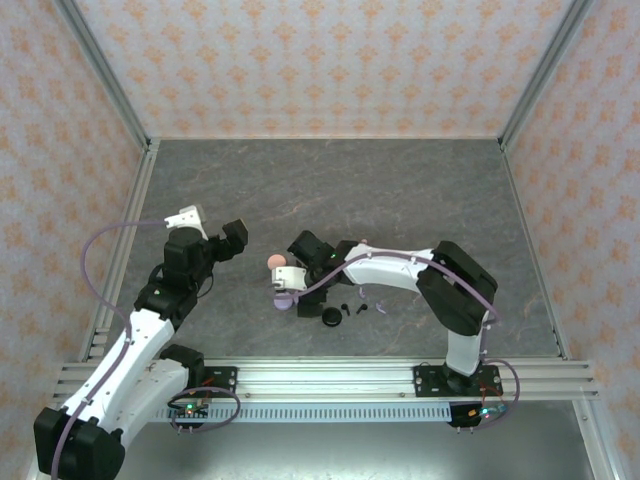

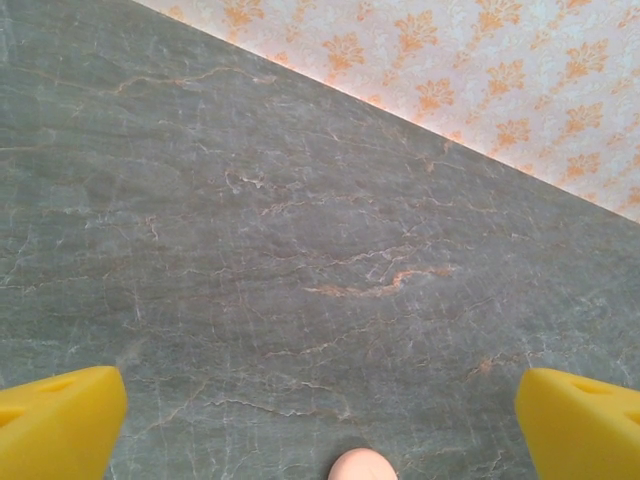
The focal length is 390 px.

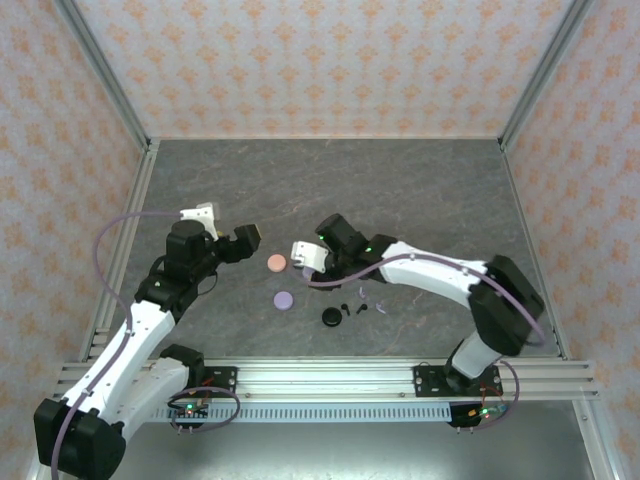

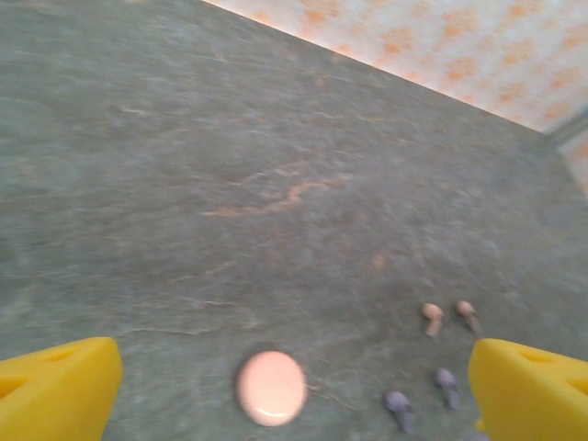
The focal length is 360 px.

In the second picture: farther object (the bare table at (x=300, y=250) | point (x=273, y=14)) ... Point (x=273, y=14)
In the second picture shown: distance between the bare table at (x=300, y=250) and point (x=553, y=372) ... 28 centimeters
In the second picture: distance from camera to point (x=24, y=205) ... 28 centimeters
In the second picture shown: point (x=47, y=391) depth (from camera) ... 8 centimeters
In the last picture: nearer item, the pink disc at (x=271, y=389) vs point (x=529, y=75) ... The pink disc at (x=271, y=389)
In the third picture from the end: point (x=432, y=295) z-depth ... 39 centimeters
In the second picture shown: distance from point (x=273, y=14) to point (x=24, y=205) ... 37 centimeters
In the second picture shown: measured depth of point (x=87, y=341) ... 25 centimeters
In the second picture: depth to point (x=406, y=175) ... 48 centimeters
